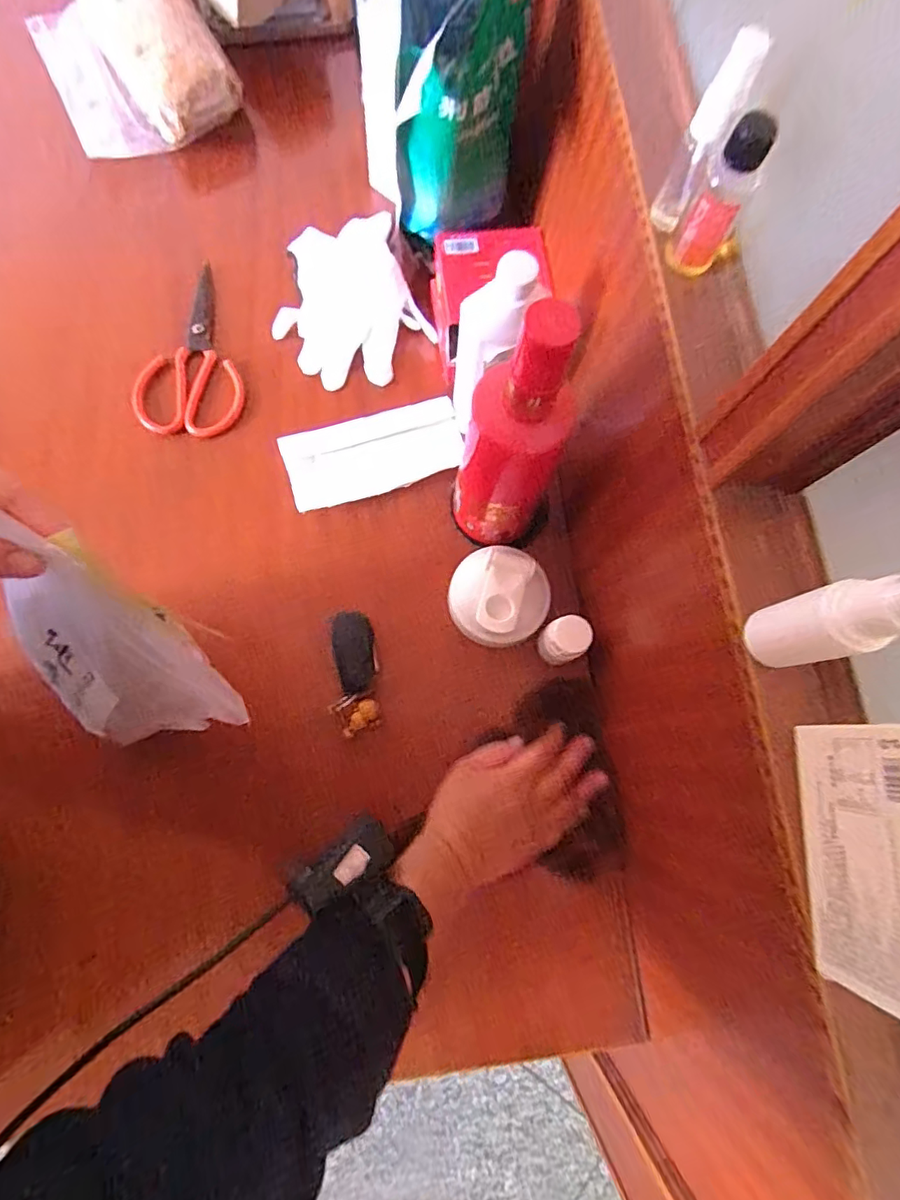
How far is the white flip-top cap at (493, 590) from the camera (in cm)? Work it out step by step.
Endpoints: (447, 597), (551, 597)
Actual size: about 9.3 cm
Apparent size = 551 - 447 = 104 px
Focal length: about 550 px
Distance from the camera = focal length * actual size / apparent size = 550 * 9.3 / 104 = 49.2 cm
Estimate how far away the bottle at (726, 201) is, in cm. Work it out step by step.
Endpoints: (769, 112), (681, 276)
Actual size: about 9.9 cm
Apparent size = sqrt((769 - 681)^2 + (276 - 112)^2) = 186 px
Distance from the camera = focal length * actual size / apparent size = 550 * 9.9 / 186 = 29.3 cm
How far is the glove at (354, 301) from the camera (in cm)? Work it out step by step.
Endpoints: (380, 211), (380, 387)
Actual size: about 17.8 cm
Apparent size = 387 - 211 = 176 px
Distance from the camera = focal length * actual size / apparent size = 550 * 17.8 / 176 = 55.6 cm
